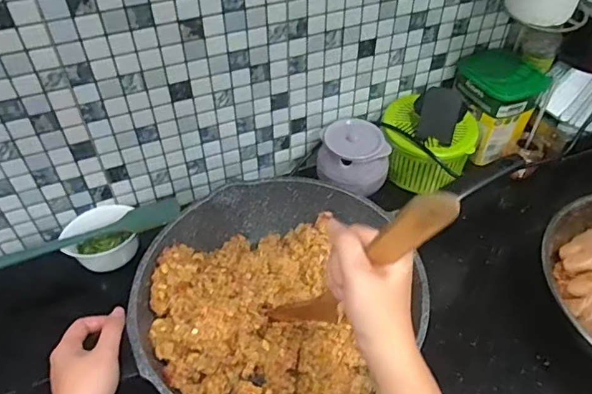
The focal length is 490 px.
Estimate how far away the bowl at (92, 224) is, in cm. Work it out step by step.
Endpoints: (59, 238), (138, 238)
True size ≈ 11.9 cm
Size in pixels = 138 − 59 = 79 px
Depth = focal length × true size ÷ size in pixels = 490 × 11.9 ÷ 79 = 73.8 cm
